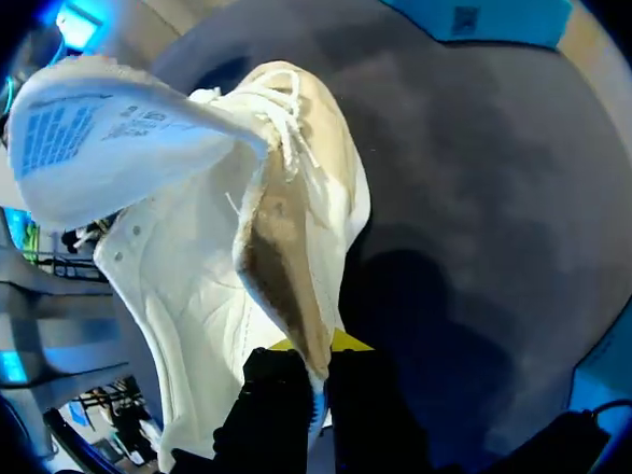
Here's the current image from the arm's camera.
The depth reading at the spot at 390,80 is 0.183 meters.
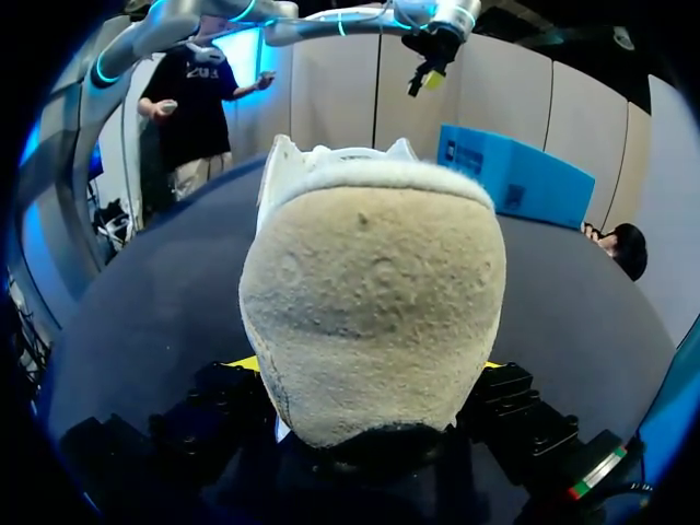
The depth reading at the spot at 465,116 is 1.424 meters.
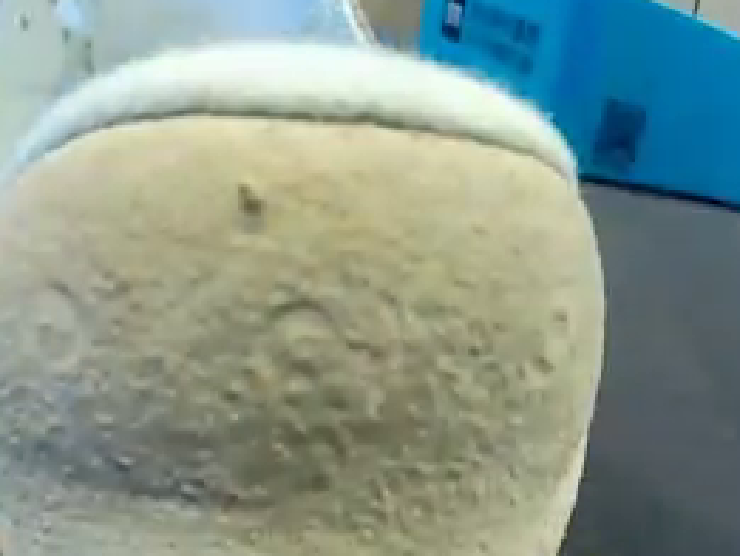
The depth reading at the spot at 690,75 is 0.385 meters.
